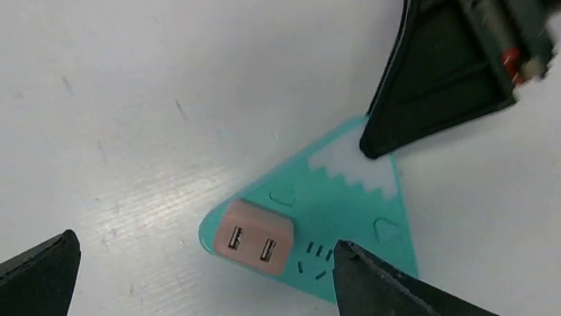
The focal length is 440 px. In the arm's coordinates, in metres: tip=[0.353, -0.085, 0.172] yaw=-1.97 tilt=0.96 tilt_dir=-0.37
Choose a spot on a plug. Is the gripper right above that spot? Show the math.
Plug: at (255, 237)
Where the gripper would land: (224, 239)
Offset right in the picture ≈ 0.019 m
Offset up in the picture ≈ 0.001 m
Picture right, in the arm's axes = (cos(yaw), sin(yaw)) = (cos(-1.97), sin(-1.97)) = (-0.389, -0.921)
Picture up, in the arm's axes = (-sin(yaw), cos(yaw)) = (0.921, -0.389)
Move = offset right · picture right + offset up · picture up = 0.019 · (-0.389, -0.921) + 0.001 · (0.921, -0.389) = (-0.006, -0.018) m
Target = tip + move = (0.353, -0.085) + (-0.006, -0.018) = (0.347, -0.103) m
Distance to move = √((-0.006)² + (-0.018)²) = 0.019 m
Lined up (within 0.02 m)? 0.019 < 0.02, so yes
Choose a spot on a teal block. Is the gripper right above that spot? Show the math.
Teal block: at (338, 195)
Where the gripper would land: (224, 239)
Offset right in the picture ≈ 0.070 m
Offset up in the picture ≈ 0.027 m
Picture right, in the arm's axes = (cos(yaw), sin(yaw)) = (cos(-1.97), sin(-1.97)) = (-0.389, -0.921)
Picture up, in the arm's axes = (-sin(yaw), cos(yaw)) = (0.921, -0.389)
Move = offset right · picture right + offset up · picture up = 0.070 · (-0.389, -0.921) + 0.027 · (0.921, -0.389) = (-0.002, -0.075) m
Target = tip + move = (0.353, -0.085) + (-0.002, -0.075) = (0.351, -0.160) m
Distance to move = √((-0.002)² + (-0.075)²) = 0.075 m
Lined up (within 0.02 m)? 0.075 ≥ 0.02, so no
